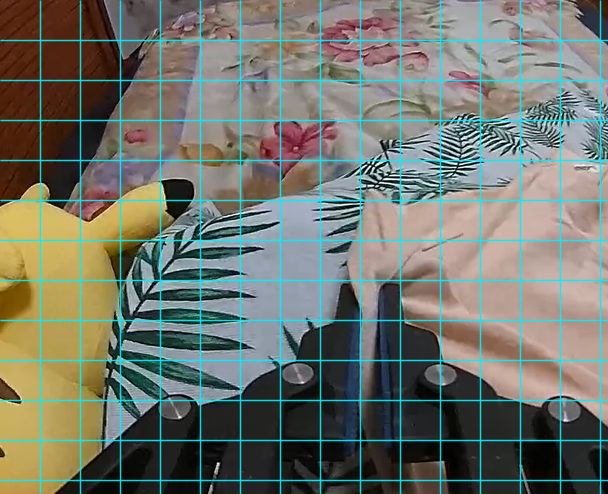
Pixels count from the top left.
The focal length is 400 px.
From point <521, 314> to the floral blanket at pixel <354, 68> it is 74.4 cm.
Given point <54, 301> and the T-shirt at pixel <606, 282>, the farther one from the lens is point <54, 301>.
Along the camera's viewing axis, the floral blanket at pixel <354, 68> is 76.3 cm out.
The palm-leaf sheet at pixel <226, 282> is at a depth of 17.4 cm.
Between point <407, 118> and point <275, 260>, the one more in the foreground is point <275, 260>.
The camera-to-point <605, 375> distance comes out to 11.3 cm.
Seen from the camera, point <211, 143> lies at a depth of 64.0 cm.
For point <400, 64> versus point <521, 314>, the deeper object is point <400, 64>.
